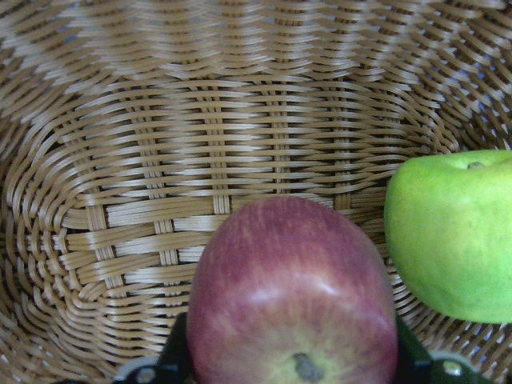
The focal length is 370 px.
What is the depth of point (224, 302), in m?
0.118
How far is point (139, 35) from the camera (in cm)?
16.1
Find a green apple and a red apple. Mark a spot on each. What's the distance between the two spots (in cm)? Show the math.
Green apple: pixel (449, 204), depth ≈ 15.9 cm
Red apple: pixel (290, 306), depth ≈ 11.3 cm
Offset across the image ≈ 7.8 cm
Depth offset = 15.9 − 11.3 = 4.6 cm
Total distance = √(offset across the image² + depth offset²) = √(7.8² + 4.6²) = 9.1 cm
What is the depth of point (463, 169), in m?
0.168
